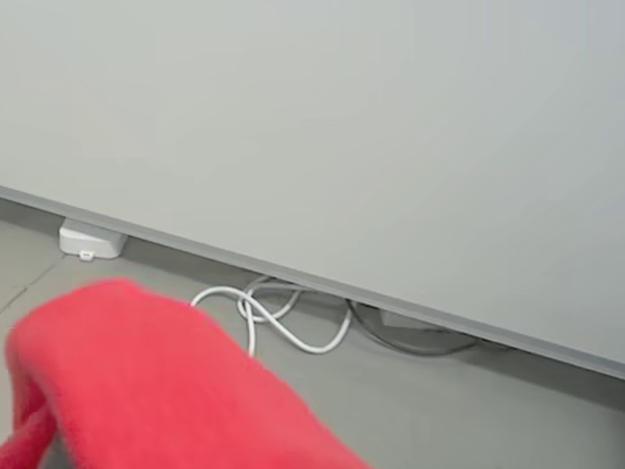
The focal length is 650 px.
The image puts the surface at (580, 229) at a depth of 0.690 m.
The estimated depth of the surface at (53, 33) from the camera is 0.727 m.
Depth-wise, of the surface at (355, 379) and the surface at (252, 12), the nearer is the surface at (252, 12).
